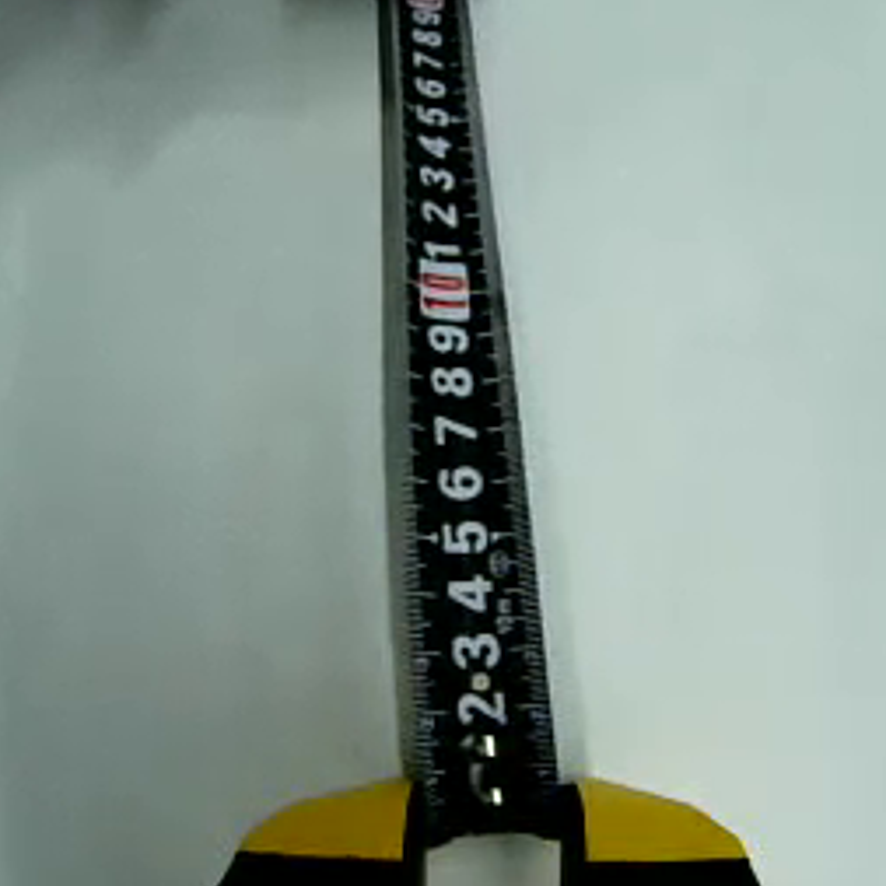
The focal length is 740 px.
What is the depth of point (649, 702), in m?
0.13
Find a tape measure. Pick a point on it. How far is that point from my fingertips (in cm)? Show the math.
Where the fingertips would meet: pixel (517, 752), depth ≈ 12.5 cm
Tape measure: pixel (481, 740), depth ≈ 10.8 cm
Ahead = object depth − fingertip depth = 10.8 − 12.5 = -1.7 cm
Right of the fingertips ≈ -0.6 cm
Down from the fingertips ≈ -1.1 cm
Total distance = √(ahead² + right² + down²) = √((-1.7)² + (-0.6)² + (-1.1)²) = 2.1 cm
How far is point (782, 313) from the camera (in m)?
0.15
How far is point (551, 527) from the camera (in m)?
0.14
